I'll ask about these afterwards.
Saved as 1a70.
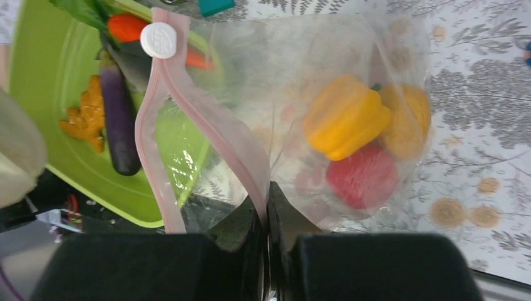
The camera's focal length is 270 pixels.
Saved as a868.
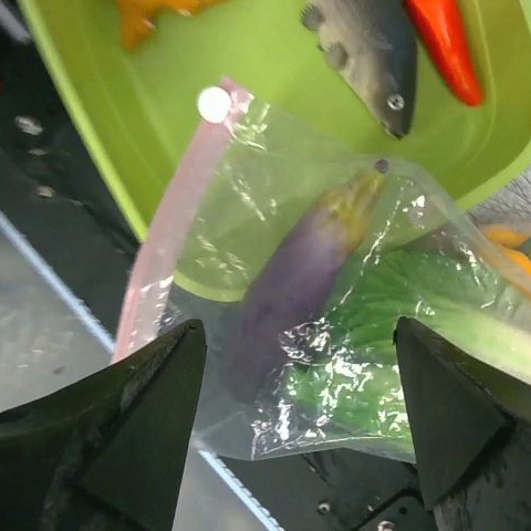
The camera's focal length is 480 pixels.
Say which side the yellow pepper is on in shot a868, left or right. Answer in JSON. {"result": "right"}
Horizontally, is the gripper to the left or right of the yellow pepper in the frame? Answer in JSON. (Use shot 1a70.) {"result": "left"}
